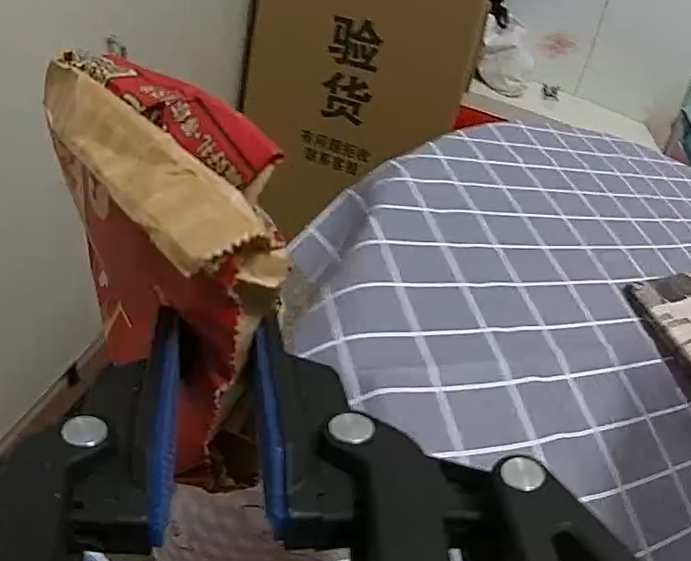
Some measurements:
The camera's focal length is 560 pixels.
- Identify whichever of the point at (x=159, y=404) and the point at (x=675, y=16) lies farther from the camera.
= point at (x=675, y=16)
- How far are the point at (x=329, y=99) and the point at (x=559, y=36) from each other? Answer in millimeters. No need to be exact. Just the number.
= 911
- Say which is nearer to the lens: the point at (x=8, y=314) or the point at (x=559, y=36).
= point at (x=8, y=314)
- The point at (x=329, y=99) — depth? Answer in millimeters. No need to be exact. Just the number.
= 1114
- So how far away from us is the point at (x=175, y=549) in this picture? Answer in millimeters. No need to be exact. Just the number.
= 456
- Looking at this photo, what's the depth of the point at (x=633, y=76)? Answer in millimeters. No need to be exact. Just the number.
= 1550
